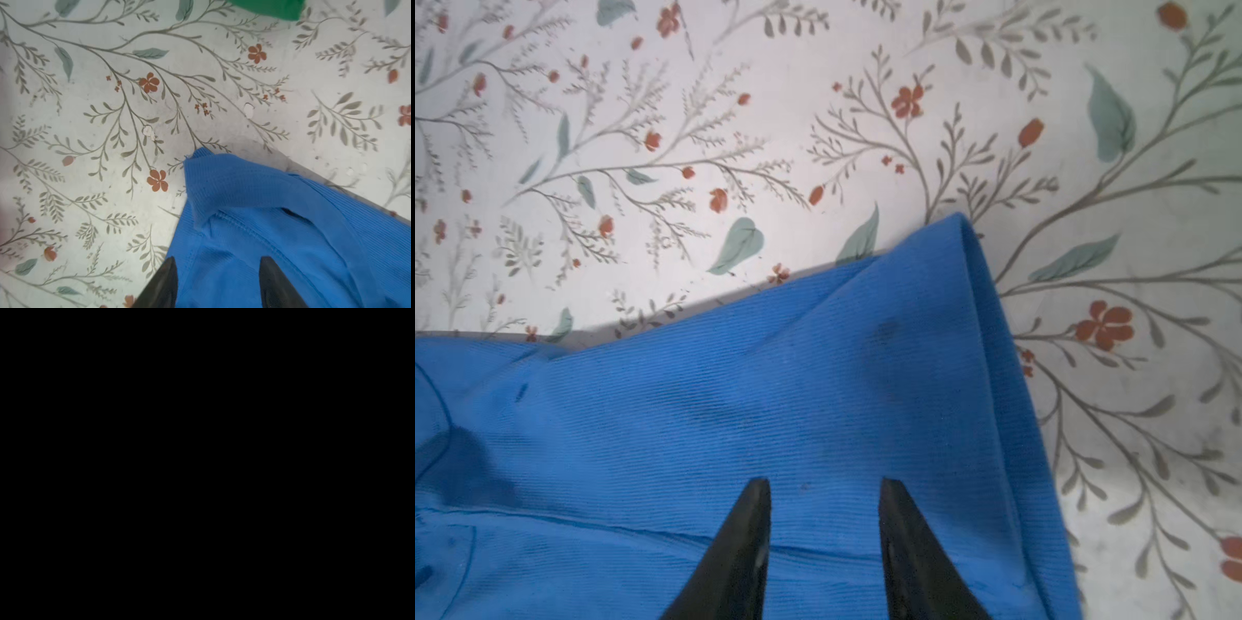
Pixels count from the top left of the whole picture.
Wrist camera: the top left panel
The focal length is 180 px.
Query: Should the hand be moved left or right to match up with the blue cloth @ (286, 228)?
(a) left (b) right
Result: b
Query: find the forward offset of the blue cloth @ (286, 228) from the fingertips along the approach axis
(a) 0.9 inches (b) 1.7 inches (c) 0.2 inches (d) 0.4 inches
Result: b
